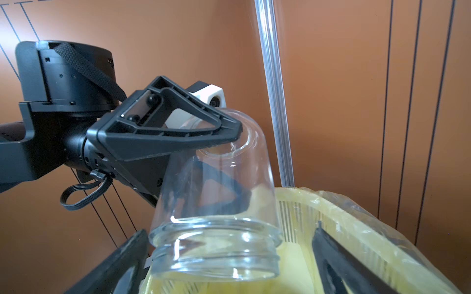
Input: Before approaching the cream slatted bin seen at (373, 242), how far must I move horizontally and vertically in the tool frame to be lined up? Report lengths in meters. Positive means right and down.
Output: (0.149, 0.076)
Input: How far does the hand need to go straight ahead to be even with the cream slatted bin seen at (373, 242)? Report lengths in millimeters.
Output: 50
